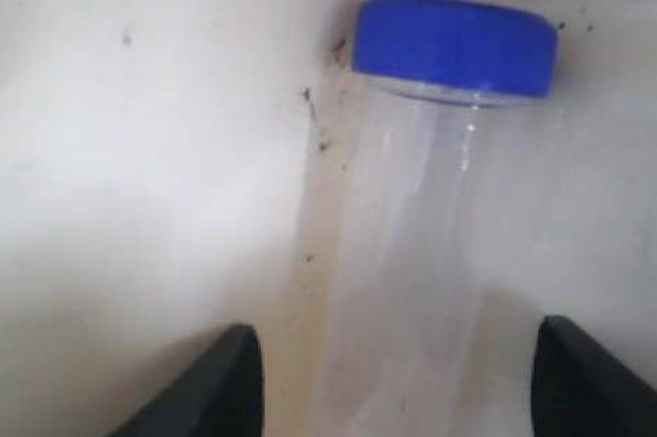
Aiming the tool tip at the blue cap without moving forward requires 0.01 meters to the right and 0.06 meters up.
